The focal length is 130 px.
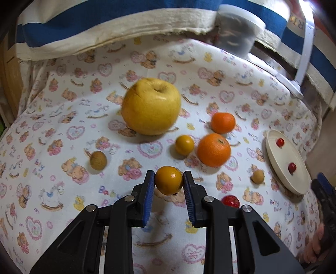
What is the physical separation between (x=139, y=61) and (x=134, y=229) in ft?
0.866

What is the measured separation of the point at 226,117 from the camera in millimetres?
215

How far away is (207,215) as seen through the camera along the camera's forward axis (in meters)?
0.065

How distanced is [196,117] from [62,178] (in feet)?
0.851

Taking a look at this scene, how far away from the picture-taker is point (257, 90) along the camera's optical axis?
22.0cm

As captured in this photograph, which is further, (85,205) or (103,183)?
(103,183)

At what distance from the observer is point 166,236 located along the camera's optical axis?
111mm

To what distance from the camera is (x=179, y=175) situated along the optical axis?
109 millimetres

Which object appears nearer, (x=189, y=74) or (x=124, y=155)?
(x=124, y=155)

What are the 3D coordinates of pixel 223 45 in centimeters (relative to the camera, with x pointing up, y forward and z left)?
(19.0, 18.9, -11.2)

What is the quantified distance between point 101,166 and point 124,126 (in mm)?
84

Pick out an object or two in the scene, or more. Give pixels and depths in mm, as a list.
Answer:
- small brown fruit (98,160): 135 mm
- small orange kumquat (169,180): 105 mm
- big yellow apple (150,106): 154 mm

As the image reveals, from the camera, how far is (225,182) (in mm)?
169

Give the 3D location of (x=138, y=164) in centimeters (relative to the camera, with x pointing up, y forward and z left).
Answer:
(-3.1, 16.5, 3.9)

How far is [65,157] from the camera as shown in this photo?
0.143 metres

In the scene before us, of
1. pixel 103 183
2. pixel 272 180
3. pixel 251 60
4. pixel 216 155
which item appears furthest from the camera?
pixel 251 60

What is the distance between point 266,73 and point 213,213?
0.974ft

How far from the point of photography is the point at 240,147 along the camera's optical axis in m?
0.228
